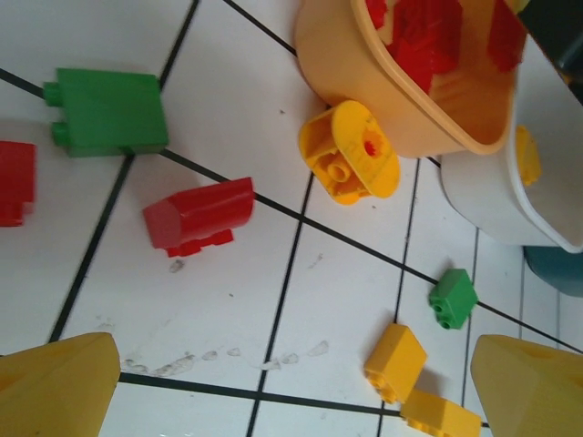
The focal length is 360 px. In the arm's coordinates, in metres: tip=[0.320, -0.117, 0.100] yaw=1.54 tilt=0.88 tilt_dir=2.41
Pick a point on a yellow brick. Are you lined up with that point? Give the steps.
Yellow brick: pixel (393, 366)
Going straight down, the gripper lands at: (172, 321)
Offset right in the image ≈ 0.137 m
Offset up in the image ≈ -0.036 m
Image right, in the arm's axes = (cos(yaw), sin(yaw)) = (cos(1.54), sin(1.54)) = (0.031, 1.000)
Image up, in the arm's axes = (-sin(yaw), cos(yaw)) = (-1.000, 0.031)
Move = offset right · image right + offset up · image up = 0.137 · (0.031, 1.000) + (-0.036) · (-1.000, 0.031) = (0.040, 0.136) m
Goal = tip + move = (0.320, -0.117) + (0.040, 0.136) = (0.360, 0.019) m
Distance to move = √(0.040² + 0.136²) = 0.142 m
Lined up (within 0.02 m)? 0.142 ≥ 0.02, so no
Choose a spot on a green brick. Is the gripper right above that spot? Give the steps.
Green brick: pixel (112, 108)
Going straight down, the gripper lands at: (172, 321)
Offset right in the image ≈ -0.036 m
Offset up in the image ≈ 0.087 m
Image right, in the arm's axes = (cos(yaw), sin(yaw)) = (cos(1.54), sin(1.54)) = (0.031, 1.000)
Image up, in the arm's axes = (-sin(yaw), cos(yaw)) = (-1.000, 0.031)
Move = offset right · image right + offset up · image up = -0.036 · (0.031, 1.000) + 0.087 · (-1.000, 0.031) = (-0.088, -0.033) m
Goal = tip + move = (0.320, -0.117) + (-0.088, -0.033) = (0.232, -0.150) m
Distance to move = √((-0.088)² + (-0.033)²) = 0.094 m
Lined up (within 0.02 m)? 0.094 ≥ 0.02, so no
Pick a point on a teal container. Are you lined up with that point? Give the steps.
Teal container: pixel (559, 268)
Going straight down, the gripper lands at: (172, 321)
Offset right in the image ≈ 0.379 m
Offset up in the image ≈ 0.030 m
Image right, in the arm's axes = (cos(yaw), sin(yaw)) = (cos(1.54), sin(1.54)) = (0.031, 1.000)
Image up, in the arm's axes = (-sin(yaw), cos(yaw)) = (-1.000, 0.031)
Move = offset right · image right + offset up · image up = 0.379 · (0.031, 1.000) + 0.030 · (-1.000, 0.031) = (-0.018, 0.380) m
Goal = tip + move = (0.320, -0.117) + (-0.018, 0.380) = (0.302, 0.263) m
Distance to move = √((-0.018)² + 0.380²) = 0.380 m
Lined up (within 0.02 m)? 0.380 ≥ 0.02, so no
